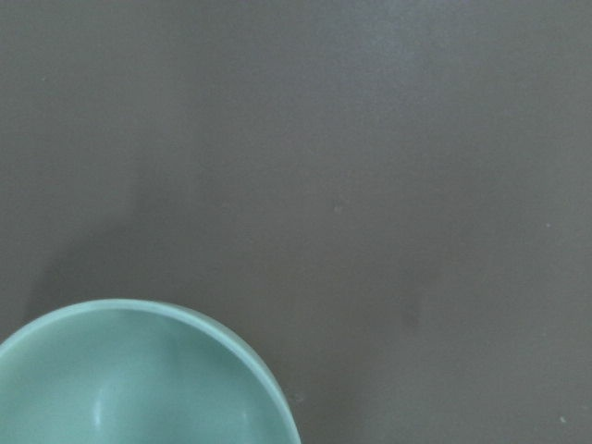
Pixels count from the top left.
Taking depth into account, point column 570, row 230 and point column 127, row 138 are 9 inches apart.
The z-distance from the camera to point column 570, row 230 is 8 inches.
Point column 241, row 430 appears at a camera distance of 8 inches.
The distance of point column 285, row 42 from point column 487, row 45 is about 4 inches.
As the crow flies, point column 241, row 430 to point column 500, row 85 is 8 inches.
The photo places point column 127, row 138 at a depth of 8 inches.
